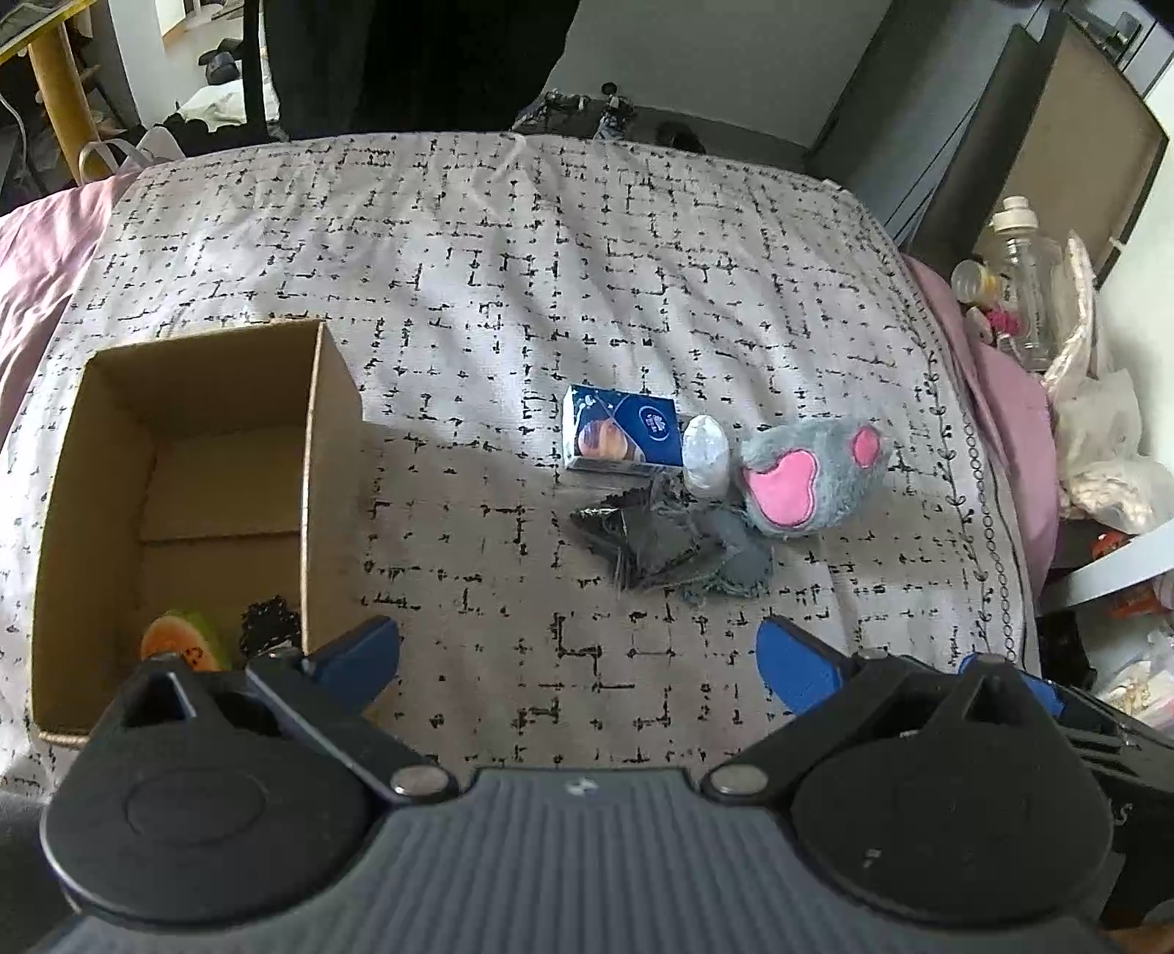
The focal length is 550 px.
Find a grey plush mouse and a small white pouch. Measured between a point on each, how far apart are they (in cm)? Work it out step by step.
Grey plush mouse: at (811, 478), depth: about 28.6 cm
Small white pouch: at (706, 453), depth: about 31.7 cm
Gap in the image plane: about 5.6 cm
Depth gap = 31.7 - 28.6 = 3.1 cm
Straight-line distance = sqrt(gap in the image plane^2 + depth gap^2) = sqrt(5.6^2 + 3.1^2) = 6.4 cm
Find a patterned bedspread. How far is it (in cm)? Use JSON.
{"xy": [513, 293], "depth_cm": 38.3}
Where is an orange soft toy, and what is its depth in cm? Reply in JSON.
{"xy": [180, 643], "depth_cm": 21.2}
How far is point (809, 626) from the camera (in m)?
0.314
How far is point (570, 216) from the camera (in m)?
0.429
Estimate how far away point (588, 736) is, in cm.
26.9
